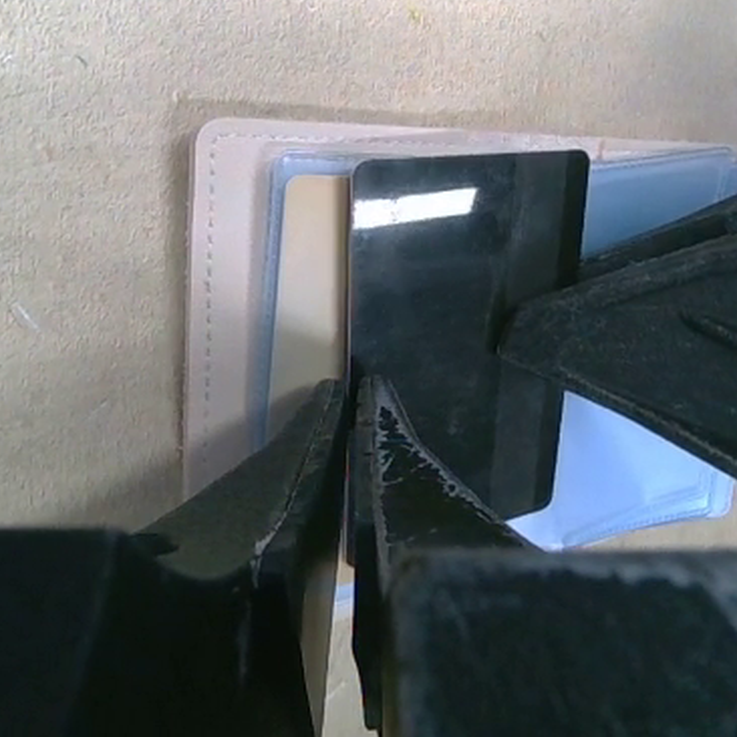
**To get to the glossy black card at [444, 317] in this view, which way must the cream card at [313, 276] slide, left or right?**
right

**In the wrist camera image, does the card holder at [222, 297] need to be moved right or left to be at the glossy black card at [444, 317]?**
right

